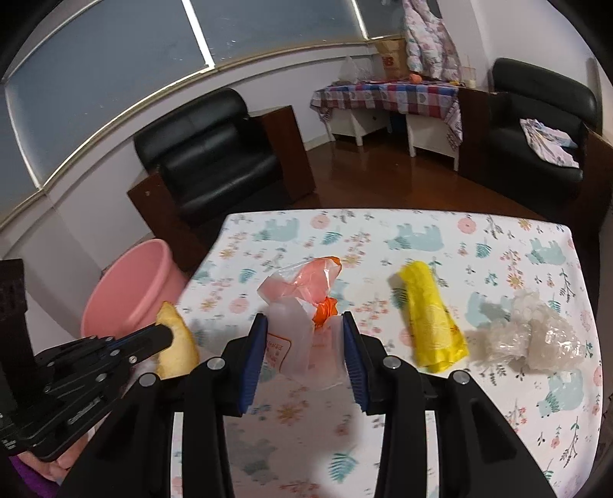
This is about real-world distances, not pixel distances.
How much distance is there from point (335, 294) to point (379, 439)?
14.0 centimetres

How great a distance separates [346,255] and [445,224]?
0.407 feet

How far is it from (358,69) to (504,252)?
6.094 ft

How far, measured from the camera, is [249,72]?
4.268 ft

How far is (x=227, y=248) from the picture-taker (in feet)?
1.068

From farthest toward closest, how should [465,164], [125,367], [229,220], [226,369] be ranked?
[465,164] → [229,220] → [125,367] → [226,369]

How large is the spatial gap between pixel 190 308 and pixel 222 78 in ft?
5.668

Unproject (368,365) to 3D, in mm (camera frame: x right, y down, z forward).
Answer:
(23, 38, 77)

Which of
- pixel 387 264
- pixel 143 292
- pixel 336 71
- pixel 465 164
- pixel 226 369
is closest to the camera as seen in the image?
pixel 226 369

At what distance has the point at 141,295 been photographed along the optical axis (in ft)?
1.319

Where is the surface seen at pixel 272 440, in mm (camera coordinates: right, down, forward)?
(-25, 139, 142)

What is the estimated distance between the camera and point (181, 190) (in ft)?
3.647

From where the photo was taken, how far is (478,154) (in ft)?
2.949

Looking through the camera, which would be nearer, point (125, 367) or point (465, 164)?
point (125, 367)

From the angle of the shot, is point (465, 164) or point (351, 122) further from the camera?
point (351, 122)

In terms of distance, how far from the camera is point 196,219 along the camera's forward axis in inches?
40.40

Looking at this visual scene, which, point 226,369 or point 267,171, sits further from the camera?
point 267,171

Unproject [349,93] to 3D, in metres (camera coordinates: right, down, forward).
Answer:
(0.327, -1.237, 1.411)

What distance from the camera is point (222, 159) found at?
1285mm

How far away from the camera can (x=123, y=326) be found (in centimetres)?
21.9

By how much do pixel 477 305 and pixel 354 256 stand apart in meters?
0.140

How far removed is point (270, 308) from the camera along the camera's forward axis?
119 mm

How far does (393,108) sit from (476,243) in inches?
56.64
